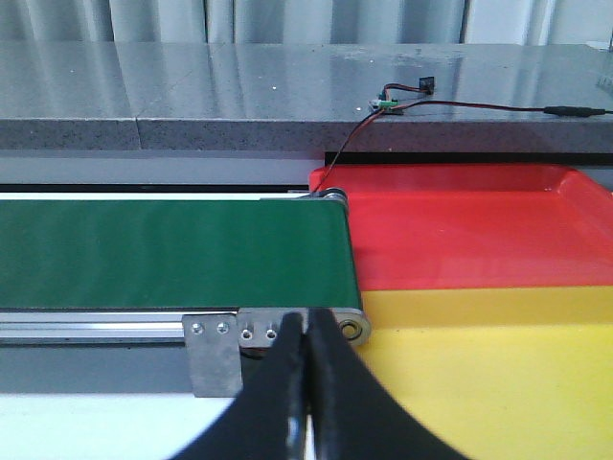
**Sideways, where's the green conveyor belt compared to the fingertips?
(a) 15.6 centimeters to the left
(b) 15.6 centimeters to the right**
a

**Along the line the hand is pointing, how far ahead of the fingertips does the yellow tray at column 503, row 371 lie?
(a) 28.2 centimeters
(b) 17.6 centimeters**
b

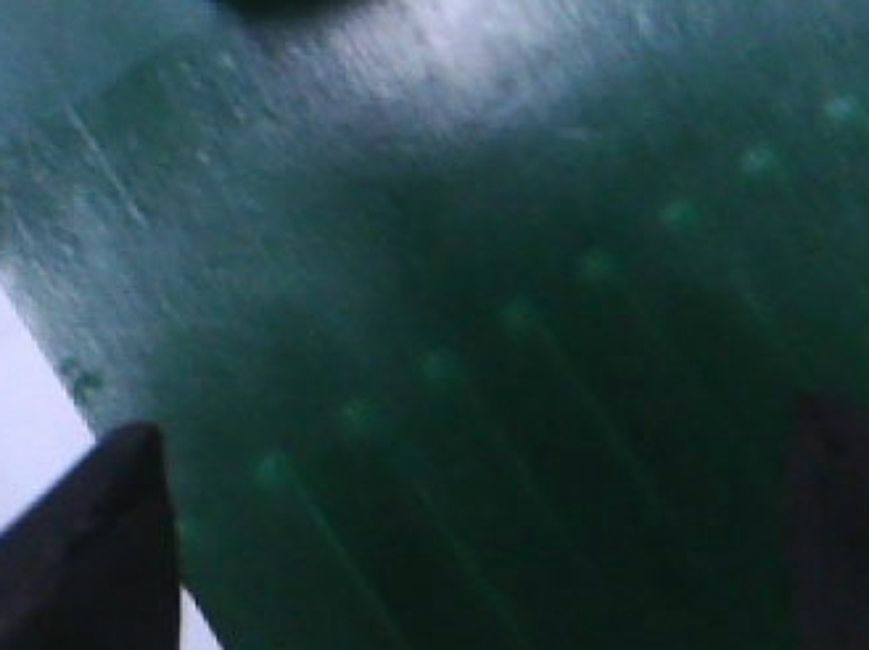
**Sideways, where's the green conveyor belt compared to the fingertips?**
0.3 centimeters to the left

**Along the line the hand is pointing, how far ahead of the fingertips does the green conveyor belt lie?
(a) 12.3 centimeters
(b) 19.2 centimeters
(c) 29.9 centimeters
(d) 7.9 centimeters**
d

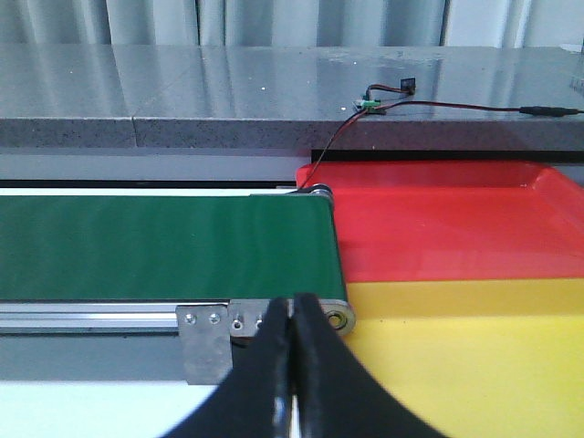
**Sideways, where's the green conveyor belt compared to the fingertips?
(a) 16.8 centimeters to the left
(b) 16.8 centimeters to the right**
a

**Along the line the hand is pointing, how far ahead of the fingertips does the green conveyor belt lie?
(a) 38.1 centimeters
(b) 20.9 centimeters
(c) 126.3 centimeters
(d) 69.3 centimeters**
b

